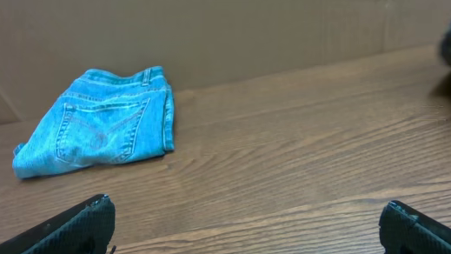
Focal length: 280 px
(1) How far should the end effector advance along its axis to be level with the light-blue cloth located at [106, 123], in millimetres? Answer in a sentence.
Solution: The fingertips would draw even with the light-blue cloth located at [106, 123] after a forward move of 326mm.
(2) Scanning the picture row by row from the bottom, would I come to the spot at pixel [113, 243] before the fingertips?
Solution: Yes.
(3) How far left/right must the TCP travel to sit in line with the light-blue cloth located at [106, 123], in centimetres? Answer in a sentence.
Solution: The lateral shift required before the jaws line up with the light-blue cloth located at [106, 123] is 23.1cm to the left.
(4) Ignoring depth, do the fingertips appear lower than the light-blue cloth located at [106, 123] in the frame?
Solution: Yes.
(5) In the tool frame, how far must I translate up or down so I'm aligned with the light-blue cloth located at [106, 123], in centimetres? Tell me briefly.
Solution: Move 14.5cm down.
